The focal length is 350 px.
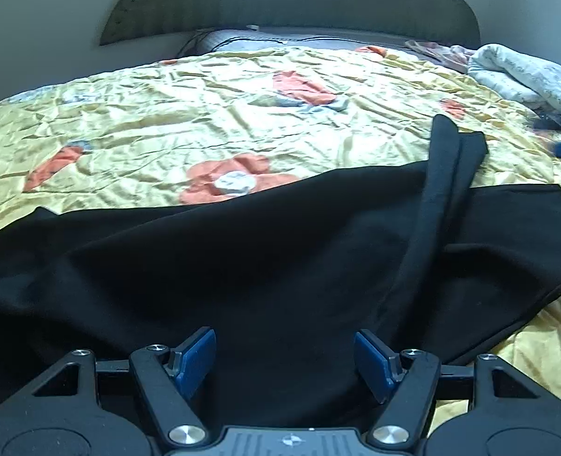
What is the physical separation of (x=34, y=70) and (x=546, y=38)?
2.565 metres

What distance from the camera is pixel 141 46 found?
1.173 m

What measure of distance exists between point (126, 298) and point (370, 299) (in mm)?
134

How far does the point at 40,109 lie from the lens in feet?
1.486

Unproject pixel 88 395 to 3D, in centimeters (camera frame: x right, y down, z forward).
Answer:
(-4.8, 4.0, 6.8)

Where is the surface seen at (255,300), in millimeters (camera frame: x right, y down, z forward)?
(-14, 39, 185)

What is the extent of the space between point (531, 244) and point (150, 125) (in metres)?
0.416

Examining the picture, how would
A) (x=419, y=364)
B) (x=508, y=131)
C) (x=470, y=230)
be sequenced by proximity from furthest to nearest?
1. (x=508, y=131)
2. (x=470, y=230)
3. (x=419, y=364)

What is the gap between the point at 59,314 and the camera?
14.5 centimetres

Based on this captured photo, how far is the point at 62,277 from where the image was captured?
0.537 ft

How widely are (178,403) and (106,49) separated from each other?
1.457 meters

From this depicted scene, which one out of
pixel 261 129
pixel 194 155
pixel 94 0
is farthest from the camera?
pixel 94 0

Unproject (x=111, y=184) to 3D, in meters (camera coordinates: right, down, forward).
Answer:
(-0.150, -0.041, 0.283)

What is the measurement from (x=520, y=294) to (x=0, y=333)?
0.318 metres

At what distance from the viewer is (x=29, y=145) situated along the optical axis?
0.349m

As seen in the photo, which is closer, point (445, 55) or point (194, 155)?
point (194, 155)

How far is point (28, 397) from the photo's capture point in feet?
0.195

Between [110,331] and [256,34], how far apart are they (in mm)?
1204

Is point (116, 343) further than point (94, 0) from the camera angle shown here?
No

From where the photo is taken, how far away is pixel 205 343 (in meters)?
0.125

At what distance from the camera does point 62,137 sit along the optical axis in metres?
0.359

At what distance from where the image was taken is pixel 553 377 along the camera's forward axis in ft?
0.483

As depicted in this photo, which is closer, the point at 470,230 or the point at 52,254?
the point at 52,254
